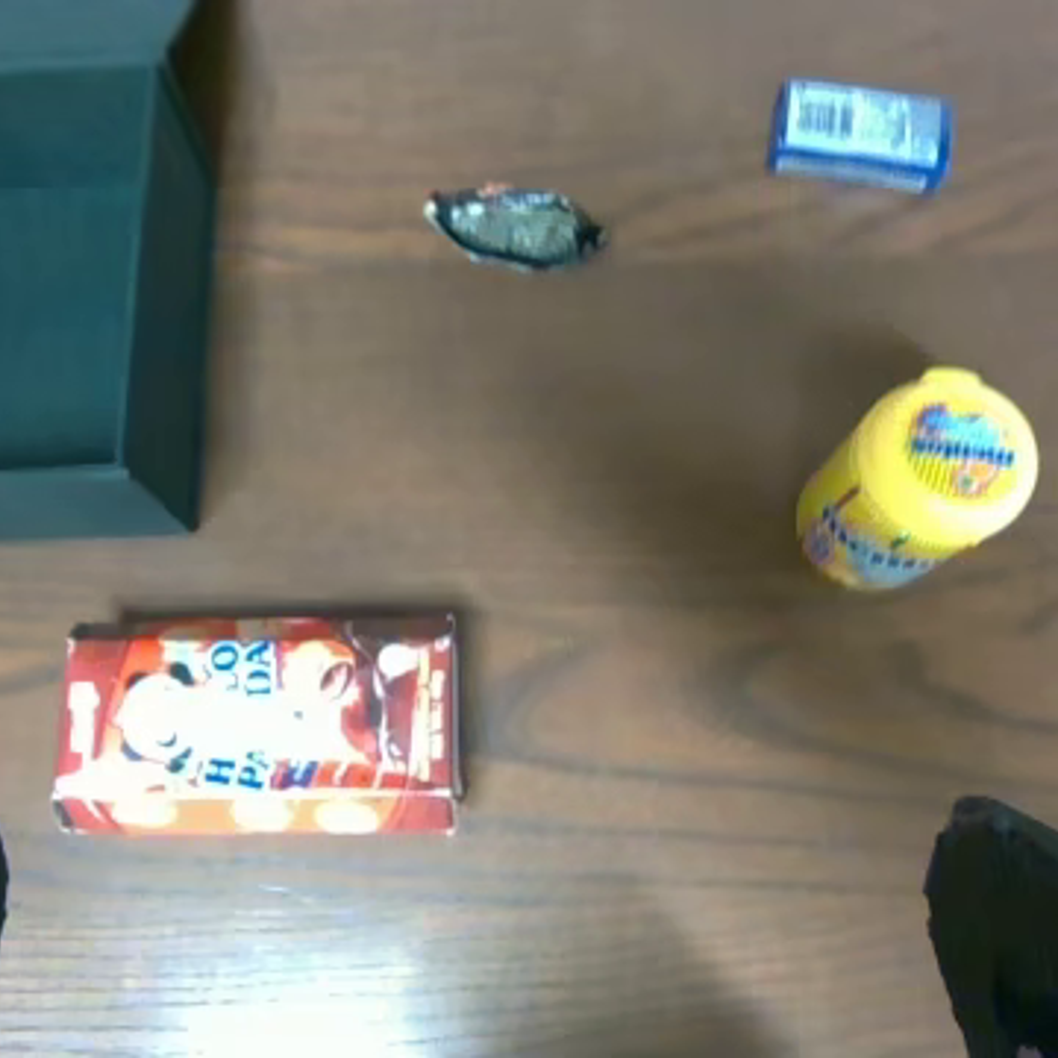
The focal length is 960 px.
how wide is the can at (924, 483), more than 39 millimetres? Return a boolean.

true

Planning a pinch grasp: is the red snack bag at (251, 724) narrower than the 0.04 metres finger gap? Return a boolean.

false

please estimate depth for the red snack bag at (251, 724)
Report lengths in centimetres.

About 33.5 centimetres from the camera.

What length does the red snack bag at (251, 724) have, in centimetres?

My estimate is 14.0 centimetres.

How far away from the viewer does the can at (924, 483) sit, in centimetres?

It's 30.6 centimetres away.

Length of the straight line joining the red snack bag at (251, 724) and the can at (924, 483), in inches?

~9.5 inches

